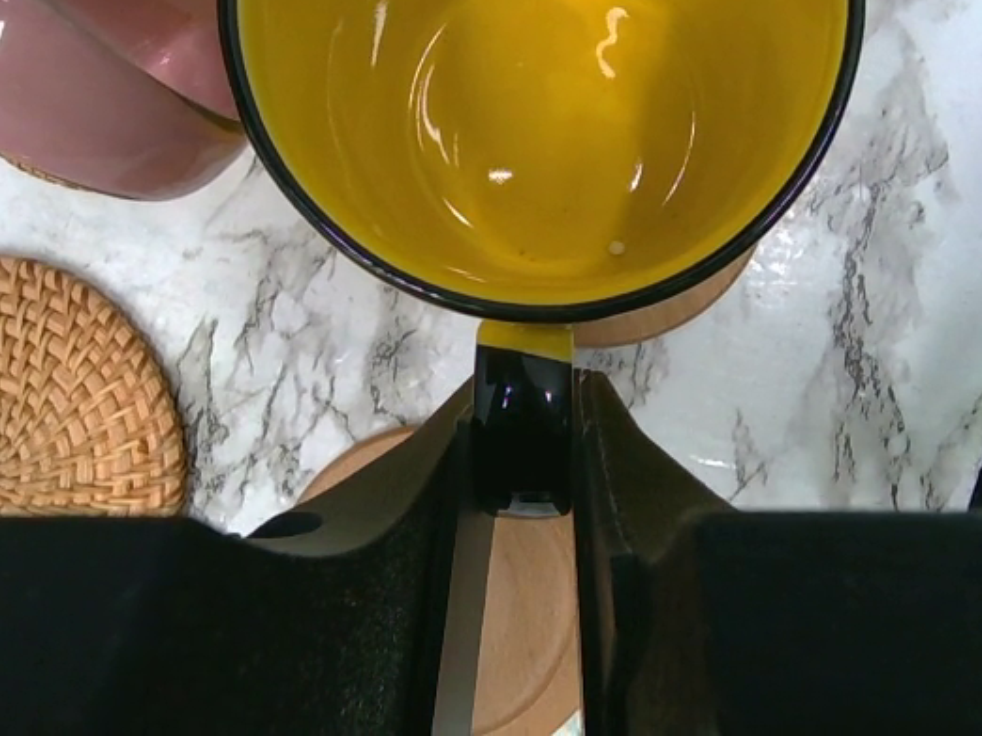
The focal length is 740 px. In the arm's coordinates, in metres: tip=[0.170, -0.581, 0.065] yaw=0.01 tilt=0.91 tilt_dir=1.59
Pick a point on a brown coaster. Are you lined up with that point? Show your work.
Brown coaster: at (529, 680)
Spot straight below the gripper: (535, 385)
Gap right in the image ≈ -0.005 m
Gap up in the image ≈ -0.080 m
Image right, in the arm's axes = (cos(yaw), sin(yaw)) = (cos(0.01), sin(0.01)) = (1.000, 0.010)
Image up, in the arm's axes = (-sin(yaw), cos(yaw)) = (-0.010, 1.000)
Move = gap right * image right + gap up * image up = -0.005 * (1.000, 0.010) + (-0.080) * (-0.010, 1.000) = (-0.004, -0.080) m
New position = tip + move = (0.170, -0.581) + (-0.004, -0.080) = (0.166, -0.661) m
Distance to move = sqrt((-0.004)^2 + (-0.080)^2) = 0.080 m
Lined up (within 0.02 m)? 0.080 >= 0.02, so no
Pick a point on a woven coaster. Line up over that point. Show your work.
Woven coaster: at (68, 411)
Spot straight below the gripper: (535, 385)
Gap right in the image ≈ -0.123 m
Gap up in the image ≈ -0.010 m
Image right, in the arm's axes = (cos(yaw), sin(yaw)) = (cos(0.01), sin(0.01)) = (1.000, 0.010)
Image up, in the arm's axes = (-sin(yaw), cos(yaw)) = (-0.010, 1.000)
Move = gap right * image right + gap up * image up = -0.123 * (1.000, 0.010) + (-0.010) * (-0.010, 1.000) = (-0.123, -0.011) m
New position = tip + move = (0.170, -0.581) + (-0.123, -0.011) = (0.047, -0.592) m
Distance to move = sqrt((-0.123)^2 + (-0.011)^2) = 0.123 m
Already lined up (within 0.02 m)? 0.123 >= 0.02, so no
